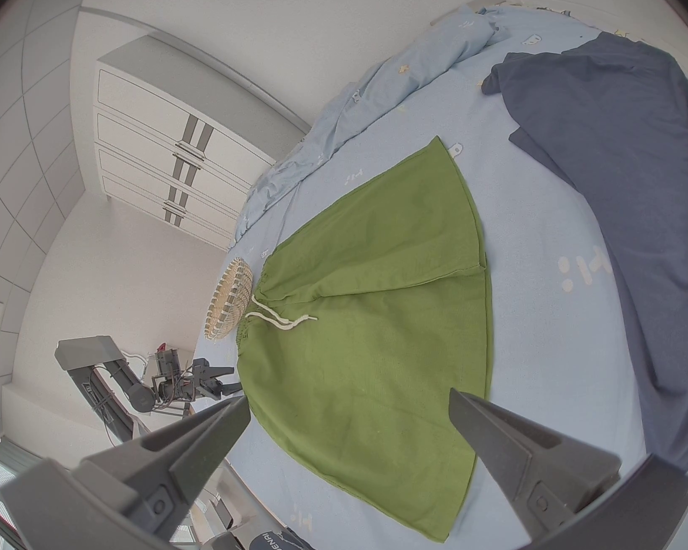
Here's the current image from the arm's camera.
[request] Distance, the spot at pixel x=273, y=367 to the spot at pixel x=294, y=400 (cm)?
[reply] 8.5
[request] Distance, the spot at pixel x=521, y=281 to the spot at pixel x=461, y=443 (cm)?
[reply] 14.8
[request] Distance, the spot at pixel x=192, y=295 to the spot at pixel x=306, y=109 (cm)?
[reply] 287.6
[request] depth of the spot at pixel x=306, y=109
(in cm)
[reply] 143.3
